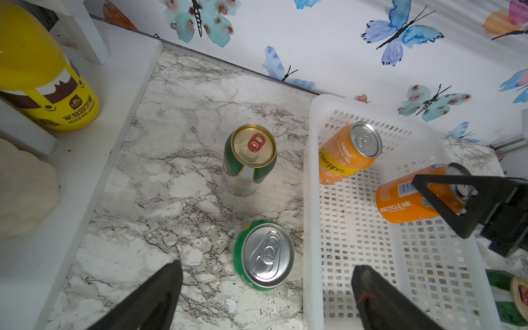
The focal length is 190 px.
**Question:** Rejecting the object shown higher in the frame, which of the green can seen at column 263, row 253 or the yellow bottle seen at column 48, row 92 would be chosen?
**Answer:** The green can.

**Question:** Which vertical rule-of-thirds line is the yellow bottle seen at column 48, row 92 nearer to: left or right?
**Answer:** Left.

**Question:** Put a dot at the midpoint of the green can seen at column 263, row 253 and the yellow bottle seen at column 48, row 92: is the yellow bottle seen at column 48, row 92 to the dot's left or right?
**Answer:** Left.

